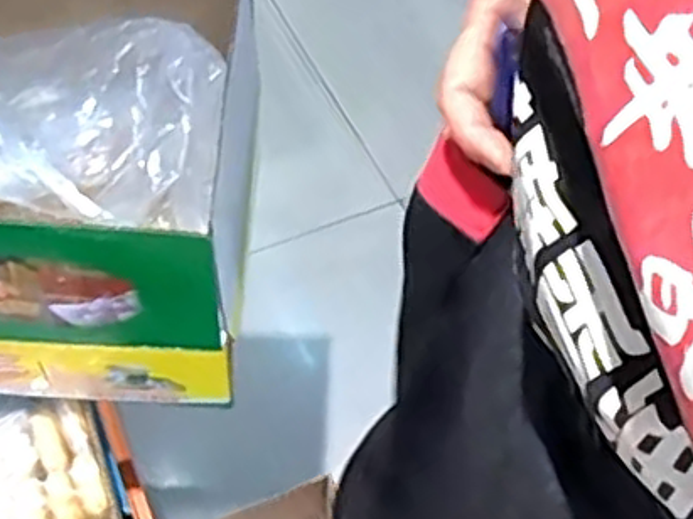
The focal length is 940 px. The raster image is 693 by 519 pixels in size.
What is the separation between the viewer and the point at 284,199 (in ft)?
4.765

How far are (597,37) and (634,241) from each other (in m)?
0.051

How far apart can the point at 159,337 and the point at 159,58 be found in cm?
22.3

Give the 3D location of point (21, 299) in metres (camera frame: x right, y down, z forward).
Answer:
(-0.236, 0.029, 0.662)

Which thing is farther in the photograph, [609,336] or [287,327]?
[287,327]

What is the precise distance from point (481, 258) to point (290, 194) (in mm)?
1049

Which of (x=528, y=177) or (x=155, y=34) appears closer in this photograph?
(x=528, y=177)

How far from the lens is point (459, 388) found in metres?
0.439

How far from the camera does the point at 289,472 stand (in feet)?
4.415

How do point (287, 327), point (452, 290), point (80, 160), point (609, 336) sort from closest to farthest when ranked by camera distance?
point (609, 336)
point (452, 290)
point (80, 160)
point (287, 327)

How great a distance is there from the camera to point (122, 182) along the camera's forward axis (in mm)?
714

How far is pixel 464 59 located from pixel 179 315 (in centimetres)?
34.2

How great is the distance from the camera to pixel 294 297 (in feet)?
4.620

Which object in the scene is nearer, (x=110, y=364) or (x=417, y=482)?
(x=417, y=482)

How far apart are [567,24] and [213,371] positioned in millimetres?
564

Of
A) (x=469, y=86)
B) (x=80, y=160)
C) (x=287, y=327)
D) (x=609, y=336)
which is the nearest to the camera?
(x=609, y=336)

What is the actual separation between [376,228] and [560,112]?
1235 millimetres

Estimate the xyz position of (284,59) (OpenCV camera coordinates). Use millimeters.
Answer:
(-98, -306, 1452)

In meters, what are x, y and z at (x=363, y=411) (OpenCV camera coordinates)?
(0.024, 0.232, 1.420)

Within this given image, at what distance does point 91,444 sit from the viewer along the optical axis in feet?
2.605

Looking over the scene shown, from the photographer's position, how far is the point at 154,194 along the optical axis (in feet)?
2.303

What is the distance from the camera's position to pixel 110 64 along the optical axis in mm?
708

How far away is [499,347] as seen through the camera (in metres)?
0.399
